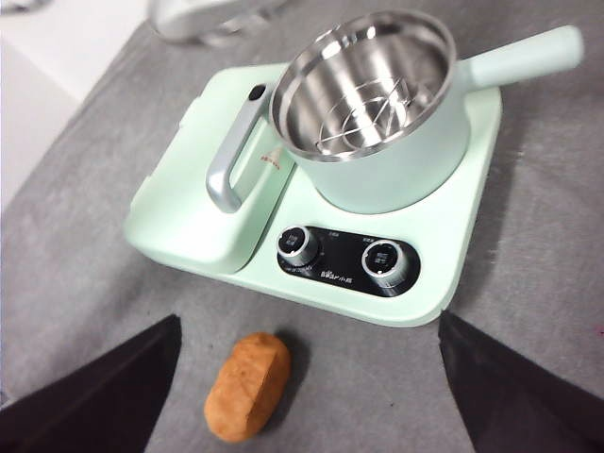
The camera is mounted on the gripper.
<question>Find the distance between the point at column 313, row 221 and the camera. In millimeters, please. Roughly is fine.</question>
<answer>402 mm.</answer>
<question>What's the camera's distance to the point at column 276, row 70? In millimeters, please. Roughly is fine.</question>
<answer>484 mm.</answer>
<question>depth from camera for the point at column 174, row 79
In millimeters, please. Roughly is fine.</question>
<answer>770 mm.</answer>
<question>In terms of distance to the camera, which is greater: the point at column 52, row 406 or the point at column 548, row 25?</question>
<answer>The point at column 548, row 25.</answer>
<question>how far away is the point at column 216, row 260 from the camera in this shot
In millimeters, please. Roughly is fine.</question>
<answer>394 mm.</answer>
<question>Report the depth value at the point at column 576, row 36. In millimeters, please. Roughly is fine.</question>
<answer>302 mm.</answer>
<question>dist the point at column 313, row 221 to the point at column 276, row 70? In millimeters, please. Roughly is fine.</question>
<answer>195 mm.</answer>
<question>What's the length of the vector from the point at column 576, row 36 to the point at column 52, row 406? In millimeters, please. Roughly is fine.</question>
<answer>366 mm.</answer>
